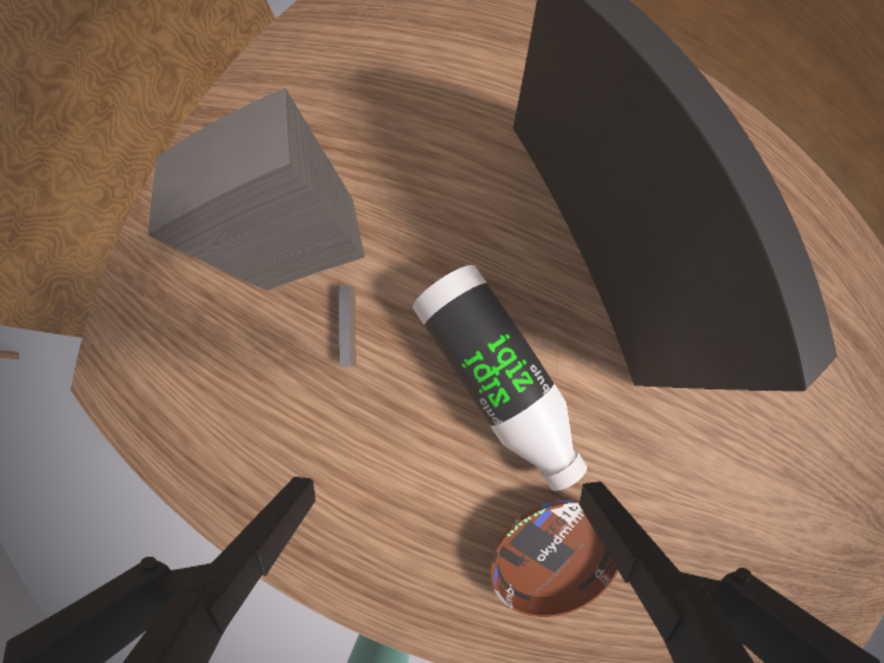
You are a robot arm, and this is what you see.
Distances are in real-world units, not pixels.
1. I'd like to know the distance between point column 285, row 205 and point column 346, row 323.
About 11 centimetres.
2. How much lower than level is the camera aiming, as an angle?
About 83°.
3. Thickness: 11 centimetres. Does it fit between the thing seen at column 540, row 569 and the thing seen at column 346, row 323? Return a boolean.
True
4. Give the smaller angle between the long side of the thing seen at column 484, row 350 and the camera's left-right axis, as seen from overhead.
About 57°.
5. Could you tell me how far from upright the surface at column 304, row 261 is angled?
About 0°.
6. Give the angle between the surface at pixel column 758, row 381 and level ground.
About 90°.
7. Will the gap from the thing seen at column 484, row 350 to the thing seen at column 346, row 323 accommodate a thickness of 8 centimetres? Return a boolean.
False
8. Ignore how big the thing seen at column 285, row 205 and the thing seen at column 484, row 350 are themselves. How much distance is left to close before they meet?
About 6 centimetres.
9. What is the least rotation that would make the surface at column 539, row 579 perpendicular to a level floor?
About 90°.
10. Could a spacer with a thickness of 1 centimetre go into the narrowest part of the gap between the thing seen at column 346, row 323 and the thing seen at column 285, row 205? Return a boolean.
True
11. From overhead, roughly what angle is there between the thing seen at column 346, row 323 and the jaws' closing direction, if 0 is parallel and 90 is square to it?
About 87°.
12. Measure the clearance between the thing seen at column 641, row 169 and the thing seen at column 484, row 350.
About 7 centimetres.
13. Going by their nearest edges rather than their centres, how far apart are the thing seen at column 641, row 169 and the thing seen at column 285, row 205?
About 16 centimetres.
